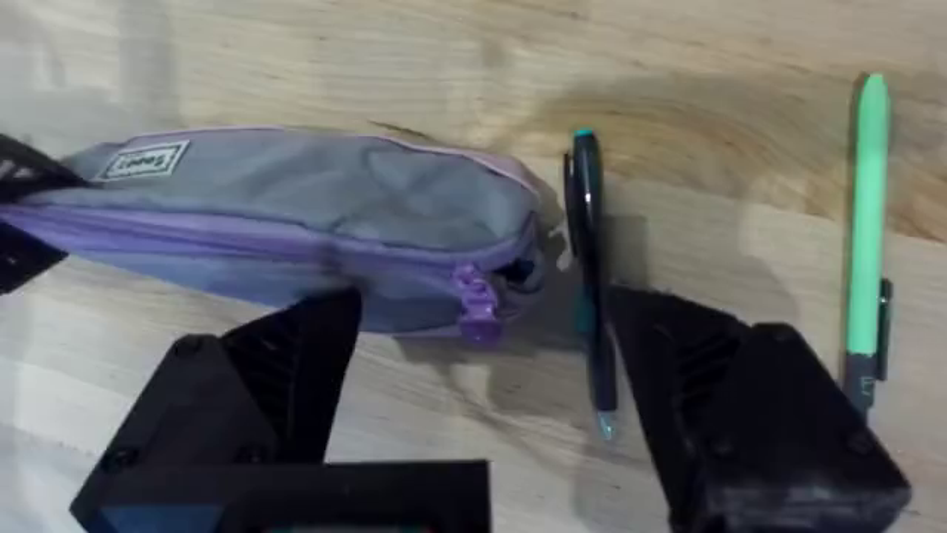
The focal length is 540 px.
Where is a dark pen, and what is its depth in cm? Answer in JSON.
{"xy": [583, 165], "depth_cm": 23.5}
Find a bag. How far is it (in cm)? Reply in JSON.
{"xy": [268, 215], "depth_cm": 19.5}
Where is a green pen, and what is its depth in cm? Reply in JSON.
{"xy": [866, 354], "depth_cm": 22.6}
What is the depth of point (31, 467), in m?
0.342
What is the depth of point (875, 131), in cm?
21.3
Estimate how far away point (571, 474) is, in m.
0.271
